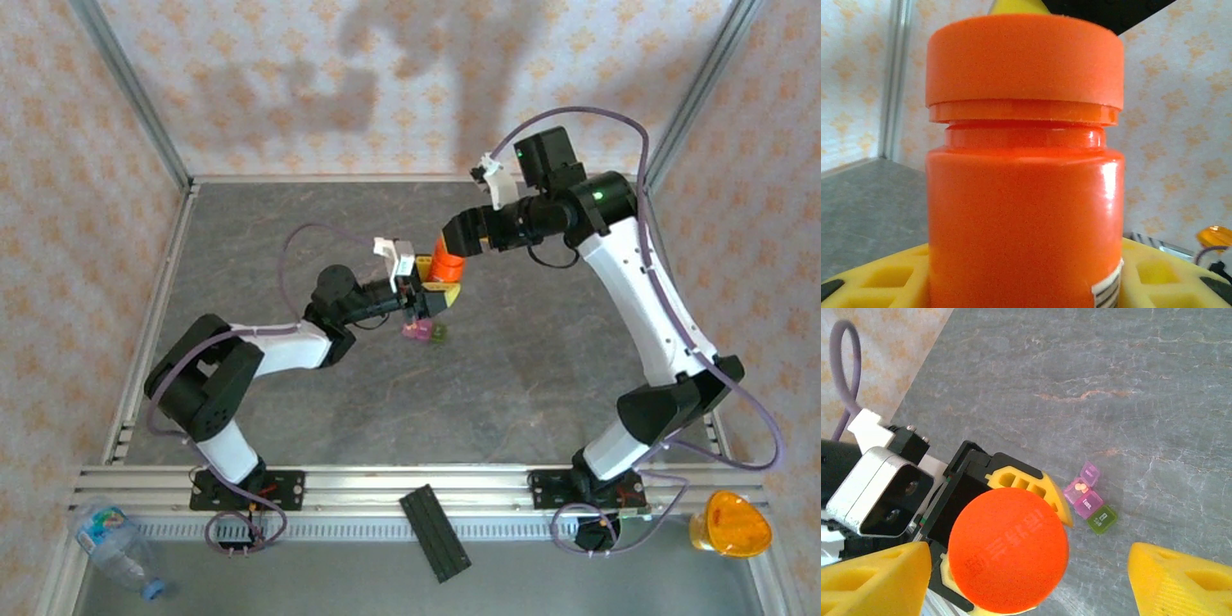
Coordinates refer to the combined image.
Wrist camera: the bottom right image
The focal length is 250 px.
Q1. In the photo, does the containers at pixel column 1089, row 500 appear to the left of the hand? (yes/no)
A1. No.

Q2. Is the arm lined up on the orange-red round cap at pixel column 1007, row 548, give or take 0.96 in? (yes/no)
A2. Yes.

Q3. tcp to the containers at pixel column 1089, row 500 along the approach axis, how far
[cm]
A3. 24.5

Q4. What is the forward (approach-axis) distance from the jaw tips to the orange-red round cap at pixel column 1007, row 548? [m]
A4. 0.007

